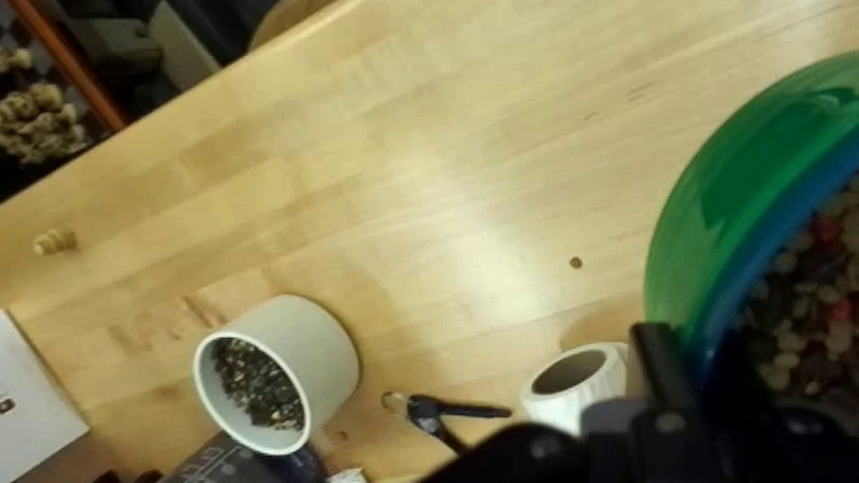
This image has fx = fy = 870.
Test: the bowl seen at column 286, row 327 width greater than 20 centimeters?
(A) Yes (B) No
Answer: B
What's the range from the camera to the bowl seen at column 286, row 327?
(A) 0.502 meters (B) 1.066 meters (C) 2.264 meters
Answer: A
